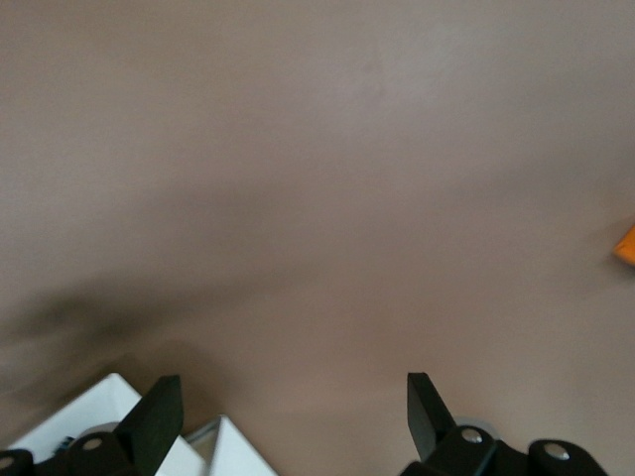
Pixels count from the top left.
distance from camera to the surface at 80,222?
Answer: 452 mm
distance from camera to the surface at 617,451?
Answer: 619 mm
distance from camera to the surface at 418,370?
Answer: 546 mm
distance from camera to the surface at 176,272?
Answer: 478 mm
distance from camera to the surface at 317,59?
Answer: 429 mm
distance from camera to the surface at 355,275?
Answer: 500 mm
